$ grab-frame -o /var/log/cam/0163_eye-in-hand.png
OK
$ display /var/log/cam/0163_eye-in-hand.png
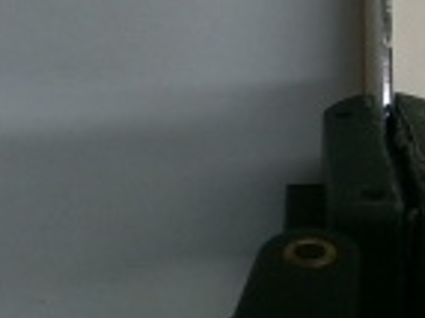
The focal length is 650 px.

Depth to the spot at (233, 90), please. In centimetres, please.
13.2
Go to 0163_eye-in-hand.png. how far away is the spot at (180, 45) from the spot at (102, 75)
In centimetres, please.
1.6
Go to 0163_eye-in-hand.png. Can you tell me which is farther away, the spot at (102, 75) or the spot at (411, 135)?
spot at (102, 75)
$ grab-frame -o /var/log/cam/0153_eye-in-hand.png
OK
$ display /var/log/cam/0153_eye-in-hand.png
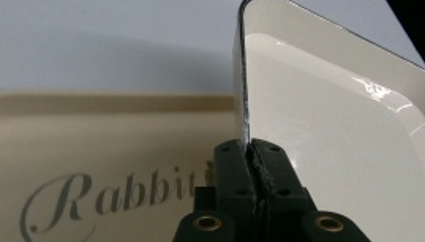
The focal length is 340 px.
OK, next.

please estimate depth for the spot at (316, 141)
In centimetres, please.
19.0
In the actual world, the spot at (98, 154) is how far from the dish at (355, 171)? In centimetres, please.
14.0
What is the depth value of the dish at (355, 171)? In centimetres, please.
19.2
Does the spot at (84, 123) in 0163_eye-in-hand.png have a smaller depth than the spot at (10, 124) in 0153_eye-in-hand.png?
yep
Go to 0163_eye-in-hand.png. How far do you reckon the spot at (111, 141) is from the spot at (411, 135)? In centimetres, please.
5.6
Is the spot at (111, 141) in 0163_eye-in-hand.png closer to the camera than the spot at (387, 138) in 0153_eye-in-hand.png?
yep
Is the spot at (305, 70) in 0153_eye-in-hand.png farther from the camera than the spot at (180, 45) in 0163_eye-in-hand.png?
yep
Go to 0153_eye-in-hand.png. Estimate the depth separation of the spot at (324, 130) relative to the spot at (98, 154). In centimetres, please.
2.9
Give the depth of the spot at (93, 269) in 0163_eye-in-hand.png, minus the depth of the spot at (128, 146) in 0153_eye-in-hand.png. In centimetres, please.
-6.3
